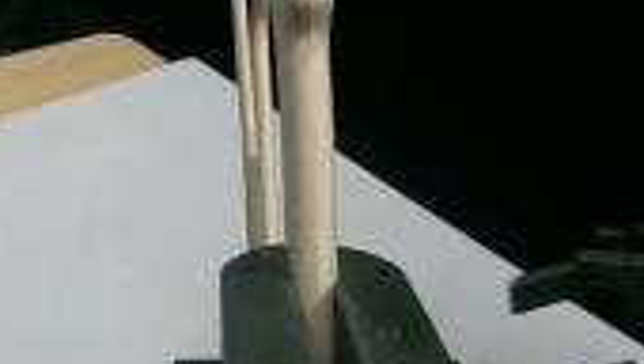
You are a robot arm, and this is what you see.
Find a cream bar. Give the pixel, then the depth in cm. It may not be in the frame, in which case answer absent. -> (x=301, y=89), 9.8 cm
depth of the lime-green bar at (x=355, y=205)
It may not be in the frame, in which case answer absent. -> absent
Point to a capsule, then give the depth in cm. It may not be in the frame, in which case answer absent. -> absent
